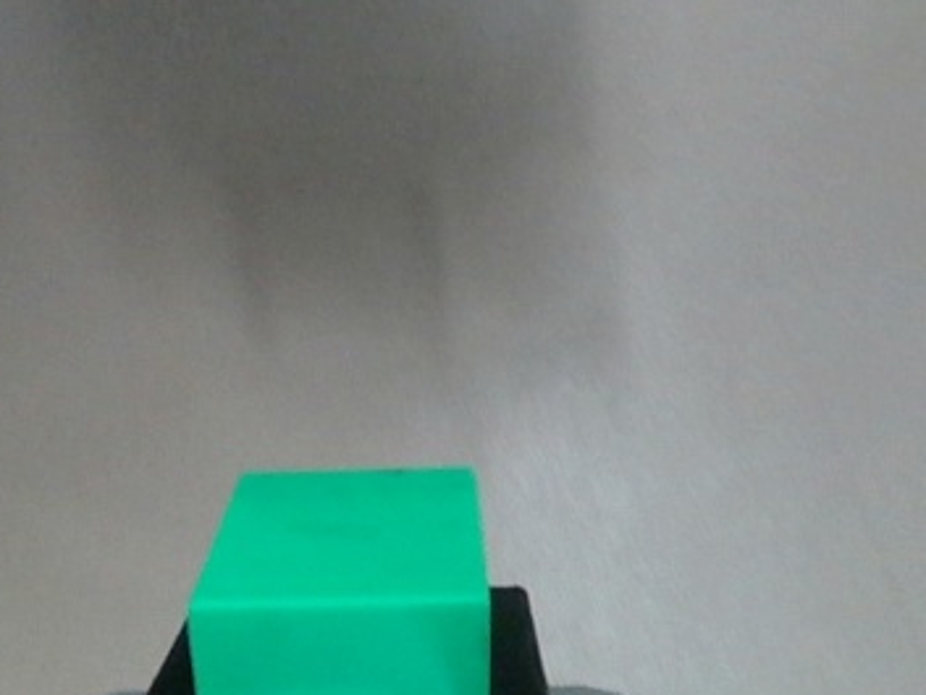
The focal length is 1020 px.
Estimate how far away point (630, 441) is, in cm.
26.2
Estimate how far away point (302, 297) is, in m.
0.26
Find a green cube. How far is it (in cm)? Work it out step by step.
Pixel: (344, 607)
Edge pixels: (193, 661), (489, 655)
Span in pixels = sqrt((489 - 193)**2 + (661 - 655)**2) = 296 px
Actual span ~ 3.4 cm
Depth = focal length * actual span / span in pixels = 1020 * 3.4 / 296 = 11.7 cm
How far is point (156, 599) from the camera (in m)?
0.27
